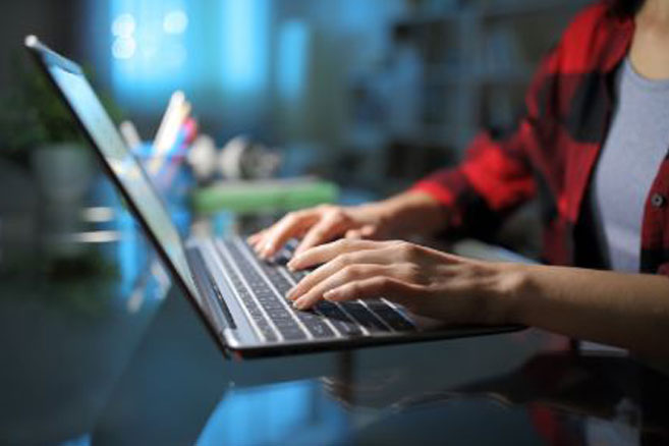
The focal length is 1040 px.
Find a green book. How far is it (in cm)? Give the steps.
Pixel: (263, 196)
Endpoints: (190, 200), (338, 191)
Size in the image = sqrt((338 - 190)^2 + (200 - 191)^2) = 148 px
Physical size: about 17.9 cm
Distance = focal length * physical size / size in the image = 1040 * 17.9 / 148 = 125.8 cm
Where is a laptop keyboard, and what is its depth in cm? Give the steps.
Pixel: (280, 312)
Endpoints: (217, 253), (412, 330)
Size in the image = sqrt((412 - 217)^2 + (330 - 253)^2) = 210 px
Physical size: about 13.3 cm
Distance = focal length * physical size / size in the image = 1040 * 13.3 / 210 = 65.9 cm
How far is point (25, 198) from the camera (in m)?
1.168
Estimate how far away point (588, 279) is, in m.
0.641
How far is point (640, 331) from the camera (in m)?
0.634
